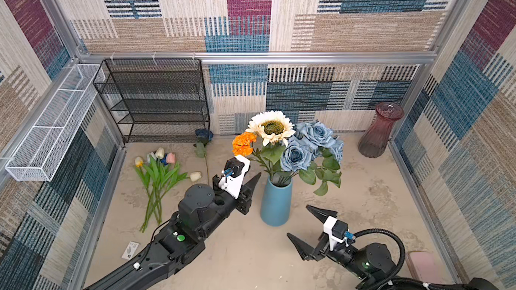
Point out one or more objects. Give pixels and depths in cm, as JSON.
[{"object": "teal ceramic vase", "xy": [276, 202], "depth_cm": 84.3}, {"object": "dark blue rose", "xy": [205, 133], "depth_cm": 117.4}, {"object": "dark red glass vase", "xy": [373, 140], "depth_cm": 110.5}, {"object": "black wire shelf rack", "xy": [151, 100], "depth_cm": 113.0}, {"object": "tulip bunch green leaves", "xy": [162, 171], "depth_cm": 107.3}]
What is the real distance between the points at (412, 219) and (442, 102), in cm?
41.5
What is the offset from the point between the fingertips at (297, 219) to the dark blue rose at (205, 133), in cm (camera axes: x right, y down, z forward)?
-30.6, -27.1, 43.0
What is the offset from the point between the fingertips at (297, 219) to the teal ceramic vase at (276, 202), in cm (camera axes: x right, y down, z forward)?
-4.5, -3.1, 9.9
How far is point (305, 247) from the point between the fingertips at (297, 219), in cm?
8.3
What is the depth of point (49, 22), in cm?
83.9
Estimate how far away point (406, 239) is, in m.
0.940
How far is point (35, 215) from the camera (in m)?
0.759
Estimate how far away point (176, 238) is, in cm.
55.5
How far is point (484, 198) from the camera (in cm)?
80.0
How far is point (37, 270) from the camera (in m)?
0.764
